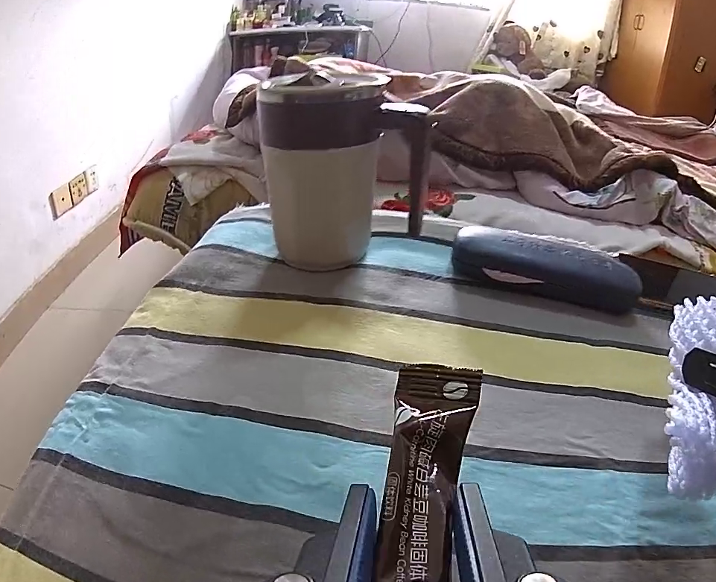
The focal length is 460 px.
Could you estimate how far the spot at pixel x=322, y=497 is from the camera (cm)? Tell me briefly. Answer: 17.7 cm from the camera.
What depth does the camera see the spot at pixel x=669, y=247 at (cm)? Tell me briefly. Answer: About 68.7 cm from the camera.
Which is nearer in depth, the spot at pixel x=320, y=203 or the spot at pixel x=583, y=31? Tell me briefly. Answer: Looks like the spot at pixel x=320, y=203.
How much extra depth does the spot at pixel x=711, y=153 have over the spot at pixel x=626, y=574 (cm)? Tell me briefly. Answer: It's 111.2 cm deeper.
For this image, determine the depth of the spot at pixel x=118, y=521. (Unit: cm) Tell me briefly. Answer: Depth: 16.1 cm.
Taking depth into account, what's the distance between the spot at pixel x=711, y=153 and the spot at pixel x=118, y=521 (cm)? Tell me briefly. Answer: Straight line: 185.3 cm.
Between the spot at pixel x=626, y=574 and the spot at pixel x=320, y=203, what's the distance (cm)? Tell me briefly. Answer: roughly 27.4 cm
